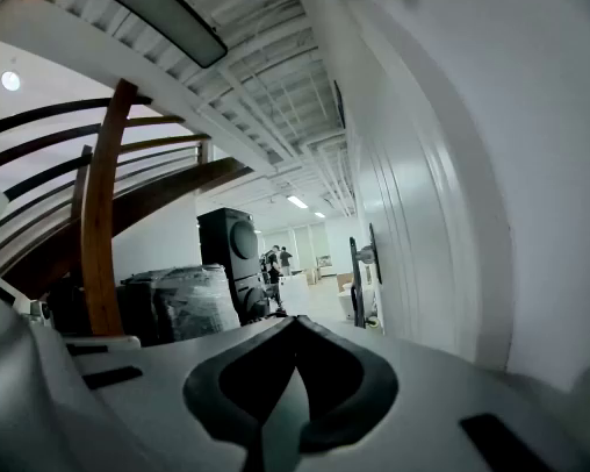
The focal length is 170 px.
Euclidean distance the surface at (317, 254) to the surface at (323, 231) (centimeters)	75
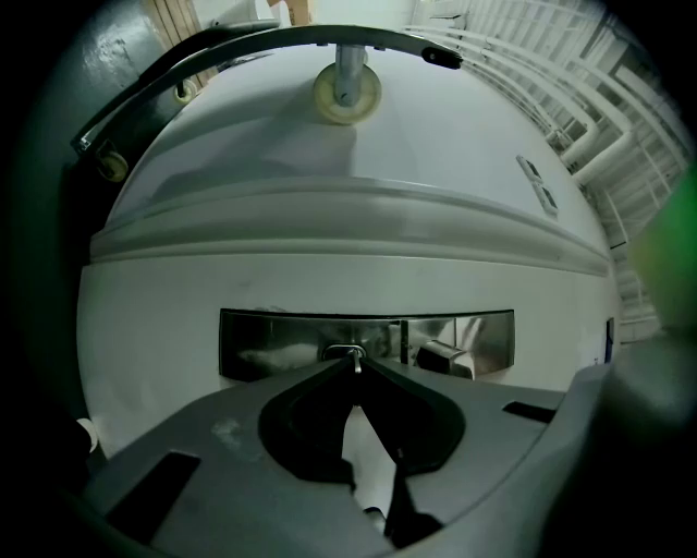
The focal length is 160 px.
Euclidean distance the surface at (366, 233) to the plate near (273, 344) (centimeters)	14
